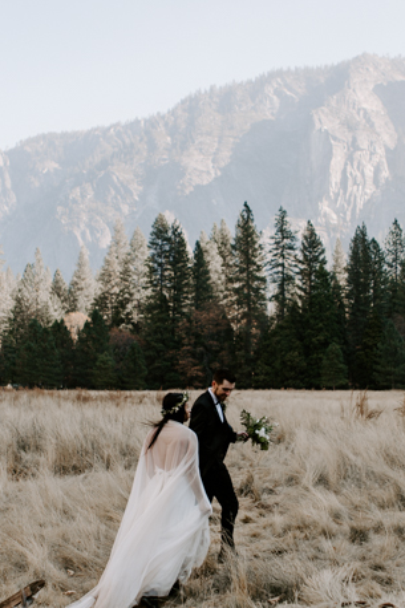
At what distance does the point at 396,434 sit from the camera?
941cm

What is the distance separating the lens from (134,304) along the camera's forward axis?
69.9 metres

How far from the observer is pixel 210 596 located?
5.35 metres

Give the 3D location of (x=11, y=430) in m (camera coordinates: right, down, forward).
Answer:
(-3.34, 2.22, 10.92)

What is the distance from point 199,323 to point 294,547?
5203 cm

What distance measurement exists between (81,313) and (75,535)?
68.3 metres

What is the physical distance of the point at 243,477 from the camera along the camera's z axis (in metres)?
8.68

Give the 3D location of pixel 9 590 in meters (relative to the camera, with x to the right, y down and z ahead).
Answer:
(-1.69, 2.52, 5.48)

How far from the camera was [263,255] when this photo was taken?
63.7 m

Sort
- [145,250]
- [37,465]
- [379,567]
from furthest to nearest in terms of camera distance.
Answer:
[145,250]
[37,465]
[379,567]

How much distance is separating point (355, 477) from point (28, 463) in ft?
16.2

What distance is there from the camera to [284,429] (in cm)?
1155

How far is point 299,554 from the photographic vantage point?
603 centimetres

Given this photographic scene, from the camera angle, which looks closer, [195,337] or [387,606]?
[387,606]

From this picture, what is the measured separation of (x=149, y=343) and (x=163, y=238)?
11.6 m

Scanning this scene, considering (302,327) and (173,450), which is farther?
(302,327)

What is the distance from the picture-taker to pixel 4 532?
6.70 m

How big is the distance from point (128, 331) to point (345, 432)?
56700 mm

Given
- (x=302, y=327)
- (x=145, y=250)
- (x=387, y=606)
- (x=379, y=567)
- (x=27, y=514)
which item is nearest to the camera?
(x=387, y=606)

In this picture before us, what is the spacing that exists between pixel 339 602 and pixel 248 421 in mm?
5006

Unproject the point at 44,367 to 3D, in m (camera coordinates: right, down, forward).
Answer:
(-13.82, 5.59, 54.79)

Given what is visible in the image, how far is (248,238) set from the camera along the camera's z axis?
60.1m
